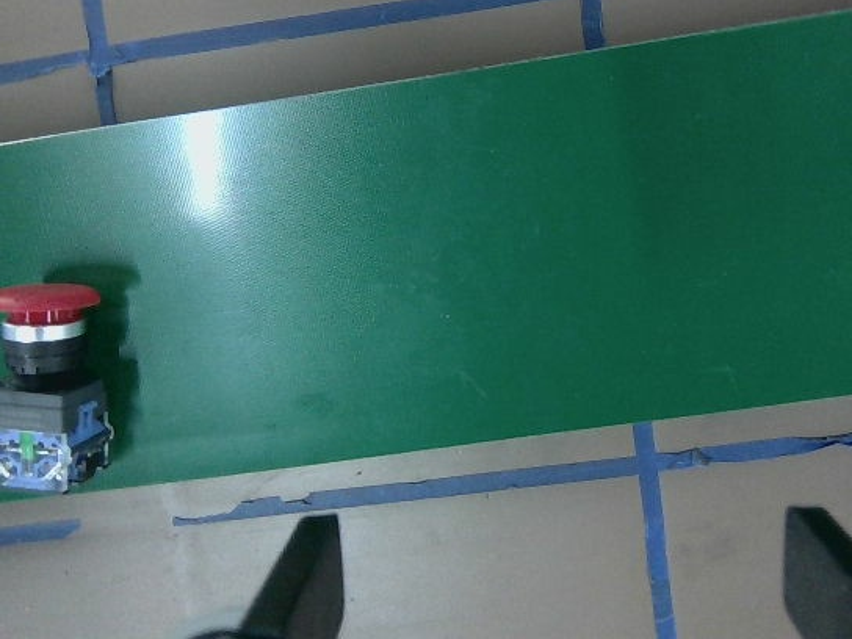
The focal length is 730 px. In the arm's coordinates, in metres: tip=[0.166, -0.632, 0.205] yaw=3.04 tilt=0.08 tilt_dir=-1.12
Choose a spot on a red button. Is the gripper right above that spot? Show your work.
Red button: pixel (33, 303)
Spot straight below the gripper: (550, 396)
Gap right in the picture ~ -0.198 m
Gap up in the picture ~ 0.043 m
Picture right, in the arm's axes = (cos(yaw), sin(yaw)) = (cos(3.04), sin(3.04)) = (-0.995, 0.101)
Picture up, in the arm's axes = (-sin(yaw), cos(yaw)) = (-0.101, -0.995)
Move = gap right * picture right + gap up * picture up = -0.198 * (-0.995, 0.101) + 0.043 * (-0.101, -0.995) = (0.193, -0.063) m
Target = tip + move = (0.166, -0.632) + (0.193, -0.063) = (0.359, -0.695) m
Length of the move = sqrt(0.193**2 + (-0.063)**2) = 0.203 m
Lined up (within 0.02 m)? 0.203 >= 0.02, so no
